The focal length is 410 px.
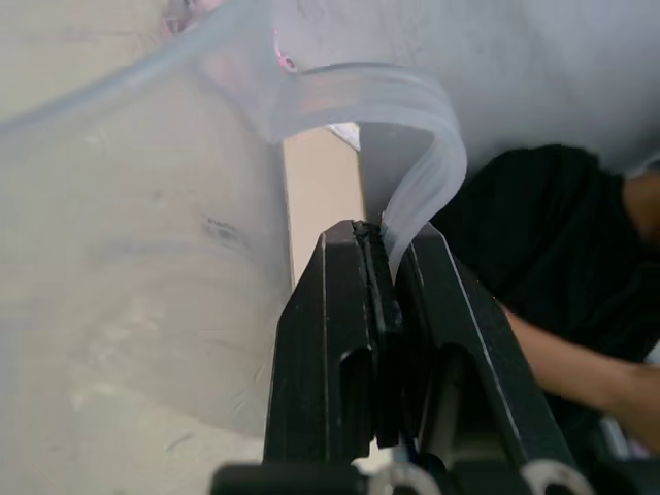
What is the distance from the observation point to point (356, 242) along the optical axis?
0.230 ft

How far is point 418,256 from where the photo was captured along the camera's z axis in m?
0.066

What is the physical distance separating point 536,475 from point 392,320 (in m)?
0.028

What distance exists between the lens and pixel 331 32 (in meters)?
0.617

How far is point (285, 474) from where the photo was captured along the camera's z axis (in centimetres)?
5.2

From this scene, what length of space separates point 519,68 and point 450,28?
170 mm

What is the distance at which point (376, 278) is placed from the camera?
0.216 ft

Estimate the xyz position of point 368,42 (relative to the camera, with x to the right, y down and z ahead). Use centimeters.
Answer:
(6.1, -31.8, 63.5)

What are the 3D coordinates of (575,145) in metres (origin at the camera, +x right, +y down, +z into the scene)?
(0.529, -0.212, 0.862)

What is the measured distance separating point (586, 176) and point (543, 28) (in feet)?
0.966

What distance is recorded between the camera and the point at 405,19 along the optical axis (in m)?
0.614

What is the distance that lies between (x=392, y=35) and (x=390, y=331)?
671 millimetres

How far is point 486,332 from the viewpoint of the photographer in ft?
0.192

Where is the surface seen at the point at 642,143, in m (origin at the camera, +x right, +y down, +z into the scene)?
(0.670, -0.215, 0.856)

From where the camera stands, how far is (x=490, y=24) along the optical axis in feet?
2.094

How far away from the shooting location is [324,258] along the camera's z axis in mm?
67
